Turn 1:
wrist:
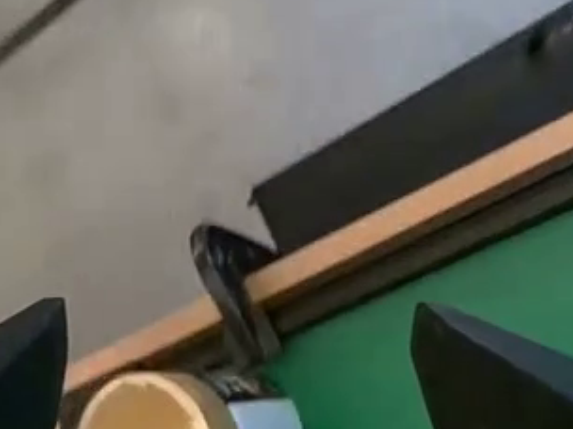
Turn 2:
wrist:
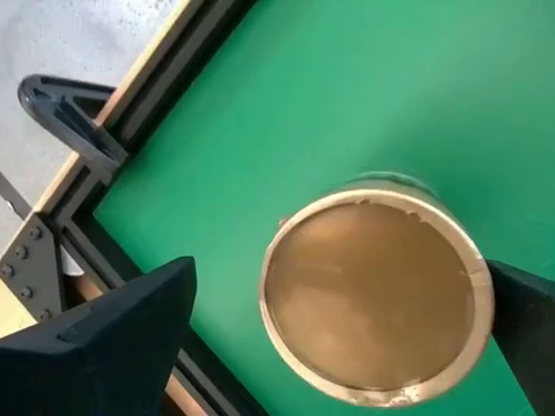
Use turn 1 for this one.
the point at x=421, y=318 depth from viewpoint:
0.4 ft
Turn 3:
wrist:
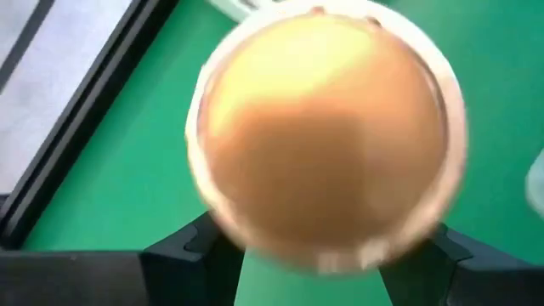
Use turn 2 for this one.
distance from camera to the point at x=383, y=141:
0.6 ft
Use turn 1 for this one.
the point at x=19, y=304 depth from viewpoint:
4.8 ft
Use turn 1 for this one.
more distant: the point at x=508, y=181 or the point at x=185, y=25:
the point at x=185, y=25
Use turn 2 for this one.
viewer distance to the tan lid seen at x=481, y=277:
0.3 ft
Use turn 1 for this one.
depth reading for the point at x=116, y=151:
4.8 ft
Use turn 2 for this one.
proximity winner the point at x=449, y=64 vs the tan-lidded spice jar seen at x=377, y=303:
the tan-lidded spice jar seen at x=377, y=303
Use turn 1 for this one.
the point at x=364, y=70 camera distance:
4.1 ft
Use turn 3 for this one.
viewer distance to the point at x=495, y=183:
0.6 ft
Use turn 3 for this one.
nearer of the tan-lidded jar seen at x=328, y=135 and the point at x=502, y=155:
the tan-lidded jar seen at x=328, y=135
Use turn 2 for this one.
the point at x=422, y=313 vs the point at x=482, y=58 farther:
the point at x=482, y=58
